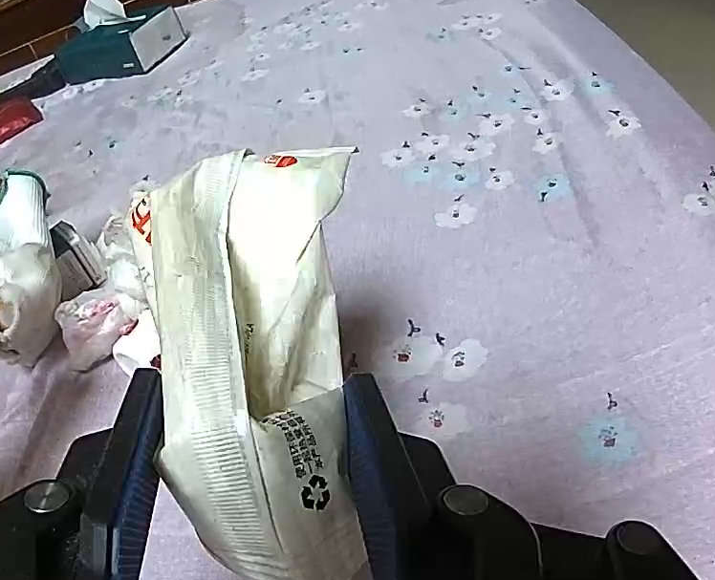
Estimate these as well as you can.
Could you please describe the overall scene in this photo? A gripper with two dark jaws is over a pale purple cloth patterned with white and blue flowers. Between its jaws is a crumpled, pale paper-like packet with printed markings. To the left are some plastic-wrapped items and other small things, with a dark green tissue box farther back.
Say the depth of the white wrapper at (261, 302). Measure in inches. Tell me briefly. I'd say 4.6 in.
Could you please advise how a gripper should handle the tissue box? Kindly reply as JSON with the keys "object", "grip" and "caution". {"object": "tissue box", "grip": "hold it gently by two opposite sides", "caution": "avoid crushing the box or catching the tissue sticking out of the top"}
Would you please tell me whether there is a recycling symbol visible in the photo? Yes, there is a black recycling symbol in view.
